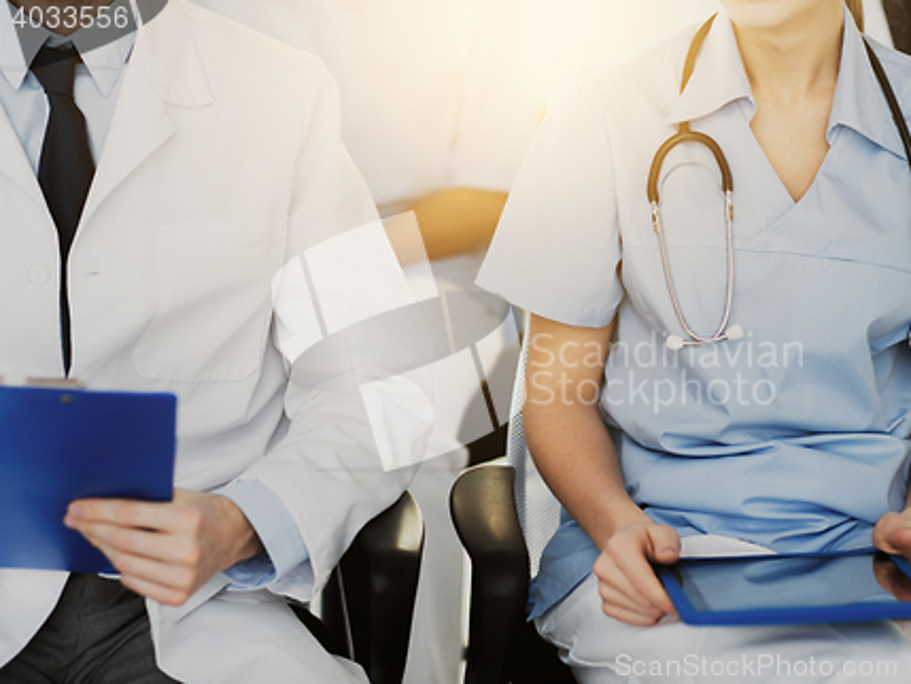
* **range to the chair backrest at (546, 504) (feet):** 4
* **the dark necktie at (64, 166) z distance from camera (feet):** 4
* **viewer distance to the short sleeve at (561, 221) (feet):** 4
